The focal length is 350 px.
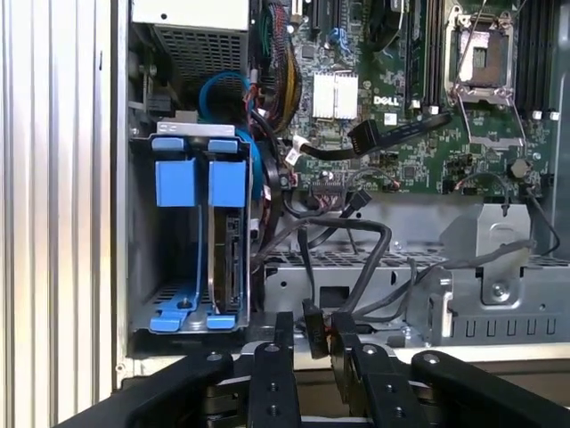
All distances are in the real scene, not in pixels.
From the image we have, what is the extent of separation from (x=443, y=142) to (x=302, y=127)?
0.492ft

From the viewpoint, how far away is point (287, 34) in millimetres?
266

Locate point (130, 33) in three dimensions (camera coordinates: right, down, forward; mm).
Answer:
(-85, -100, 190)

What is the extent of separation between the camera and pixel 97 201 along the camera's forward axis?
1.133 feet

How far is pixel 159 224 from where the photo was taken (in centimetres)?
27.2

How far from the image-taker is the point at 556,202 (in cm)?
37.6

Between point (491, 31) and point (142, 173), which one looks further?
point (491, 31)

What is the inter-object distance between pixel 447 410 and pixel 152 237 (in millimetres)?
214

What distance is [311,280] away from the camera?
0.269 meters

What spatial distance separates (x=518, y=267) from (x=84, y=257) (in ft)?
1.308

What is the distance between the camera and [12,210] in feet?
1.096

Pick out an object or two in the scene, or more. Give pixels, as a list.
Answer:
- disk wire (305, 259)

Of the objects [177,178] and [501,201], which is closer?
[177,178]

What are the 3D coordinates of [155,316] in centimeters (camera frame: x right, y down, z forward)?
(-8.4, 6.3, 22.5)

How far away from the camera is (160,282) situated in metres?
0.284

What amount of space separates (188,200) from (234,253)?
42 millimetres

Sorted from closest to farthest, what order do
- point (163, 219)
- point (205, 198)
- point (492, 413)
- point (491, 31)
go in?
point (492, 413), point (205, 198), point (163, 219), point (491, 31)

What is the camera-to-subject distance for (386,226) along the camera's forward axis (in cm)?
37.5
